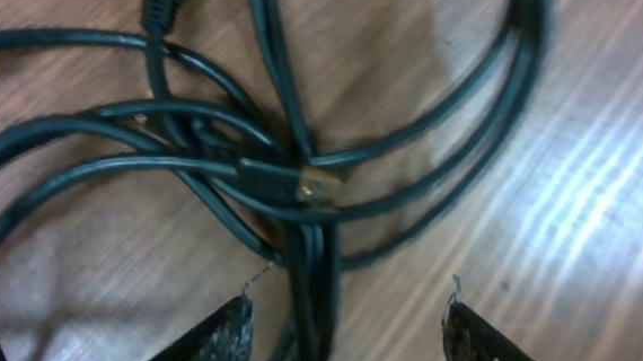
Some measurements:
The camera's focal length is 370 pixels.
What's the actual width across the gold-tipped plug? 1.3 cm
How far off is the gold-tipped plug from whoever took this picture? 11.4 cm
